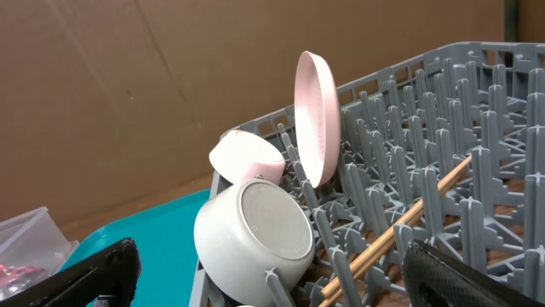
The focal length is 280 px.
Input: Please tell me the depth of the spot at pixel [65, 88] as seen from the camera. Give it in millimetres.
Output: approximately 561mm
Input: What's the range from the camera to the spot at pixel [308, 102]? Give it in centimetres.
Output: approximately 43.9cm
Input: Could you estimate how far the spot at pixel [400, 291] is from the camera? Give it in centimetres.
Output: approximately 24.1cm
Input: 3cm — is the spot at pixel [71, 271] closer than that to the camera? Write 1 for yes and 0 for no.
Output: 0
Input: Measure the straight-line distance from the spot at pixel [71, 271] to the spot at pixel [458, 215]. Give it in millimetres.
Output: approximately 341mm
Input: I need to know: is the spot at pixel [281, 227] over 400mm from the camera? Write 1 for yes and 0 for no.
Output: 0
